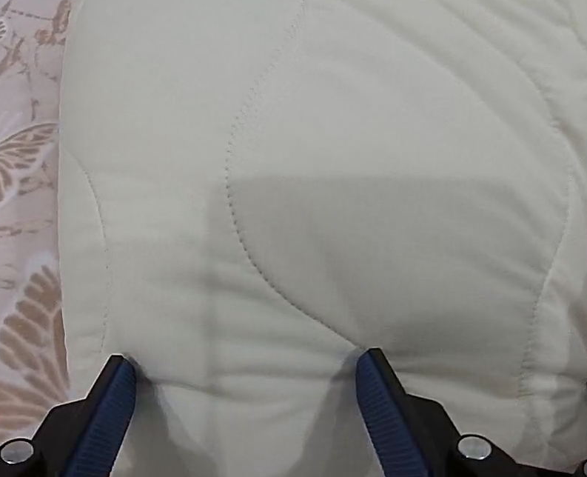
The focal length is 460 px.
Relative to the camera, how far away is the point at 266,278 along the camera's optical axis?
12.3 cm

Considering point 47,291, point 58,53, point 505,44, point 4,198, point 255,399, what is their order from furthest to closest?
1. point 58,53
2. point 4,198
3. point 47,291
4. point 505,44
5. point 255,399

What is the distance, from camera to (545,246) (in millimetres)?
130

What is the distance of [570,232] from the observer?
13.3cm

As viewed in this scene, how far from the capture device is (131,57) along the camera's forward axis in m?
0.141

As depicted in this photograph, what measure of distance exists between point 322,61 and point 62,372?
17.8 cm

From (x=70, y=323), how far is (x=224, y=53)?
9.8cm

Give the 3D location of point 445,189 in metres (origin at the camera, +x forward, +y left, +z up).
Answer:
(0.126, -0.044, 0.014)

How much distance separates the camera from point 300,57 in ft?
0.435

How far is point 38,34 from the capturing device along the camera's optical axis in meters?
0.309

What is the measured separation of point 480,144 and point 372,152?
0.116ft

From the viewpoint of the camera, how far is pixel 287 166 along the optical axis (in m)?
0.125

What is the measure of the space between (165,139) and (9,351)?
0.149 metres

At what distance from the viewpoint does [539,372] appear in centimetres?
13.0

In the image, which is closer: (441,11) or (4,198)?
(441,11)

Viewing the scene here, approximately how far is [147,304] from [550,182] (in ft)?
0.429

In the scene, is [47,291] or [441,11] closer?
[441,11]

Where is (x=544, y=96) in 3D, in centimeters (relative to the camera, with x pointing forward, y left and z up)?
(13.6, -8.8, 4.8)

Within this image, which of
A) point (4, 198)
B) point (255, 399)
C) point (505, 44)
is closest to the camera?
point (255, 399)

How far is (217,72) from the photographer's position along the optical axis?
0.133 meters

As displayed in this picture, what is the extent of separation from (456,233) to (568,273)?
4.7 cm

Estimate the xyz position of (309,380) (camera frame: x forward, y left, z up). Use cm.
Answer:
(11.9, -0.5, -3.8)

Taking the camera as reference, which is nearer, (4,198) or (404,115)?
(404,115)
